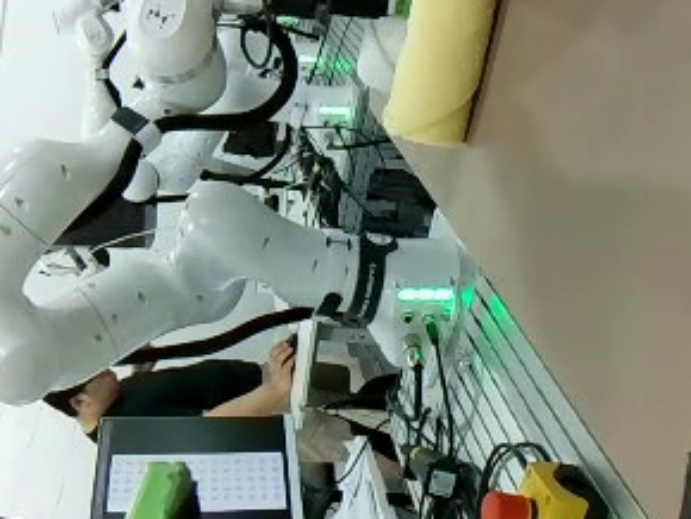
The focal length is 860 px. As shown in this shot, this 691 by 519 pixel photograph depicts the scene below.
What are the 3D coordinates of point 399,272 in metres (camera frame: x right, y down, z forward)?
(0.072, 0.018, 1.172)

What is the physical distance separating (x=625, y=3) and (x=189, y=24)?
20.10 inches

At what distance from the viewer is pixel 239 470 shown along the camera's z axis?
1490 millimetres

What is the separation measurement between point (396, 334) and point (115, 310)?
392 millimetres

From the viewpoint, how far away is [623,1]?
53.0 centimetres

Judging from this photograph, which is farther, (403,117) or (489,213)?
(403,117)

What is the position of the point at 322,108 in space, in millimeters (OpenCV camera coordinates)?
(-65, -405, 2297)

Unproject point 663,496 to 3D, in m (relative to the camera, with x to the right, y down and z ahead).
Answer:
(0.164, 0.125, 0.419)

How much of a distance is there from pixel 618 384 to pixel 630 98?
0.18 metres

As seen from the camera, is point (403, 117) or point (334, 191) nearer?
point (403, 117)

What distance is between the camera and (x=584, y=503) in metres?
0.74

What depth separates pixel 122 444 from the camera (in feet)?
4.92

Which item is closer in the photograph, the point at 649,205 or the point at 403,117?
the point at 649,205

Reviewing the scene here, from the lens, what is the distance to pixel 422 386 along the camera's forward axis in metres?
1.26

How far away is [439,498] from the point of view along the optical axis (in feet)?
3.60

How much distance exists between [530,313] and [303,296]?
58.3 centimetres

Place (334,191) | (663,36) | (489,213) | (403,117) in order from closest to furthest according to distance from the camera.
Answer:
1. (663,36)
2. (489,213)
3. (403,117)
4. (334,191)

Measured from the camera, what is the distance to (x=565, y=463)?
836mm

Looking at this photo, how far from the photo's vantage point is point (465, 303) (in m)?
1.15

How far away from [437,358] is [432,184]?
14.38 inches

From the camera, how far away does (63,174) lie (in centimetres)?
90.2

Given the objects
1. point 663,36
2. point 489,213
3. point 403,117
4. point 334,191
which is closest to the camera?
point 663,36

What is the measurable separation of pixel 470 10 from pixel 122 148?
16.71 inches
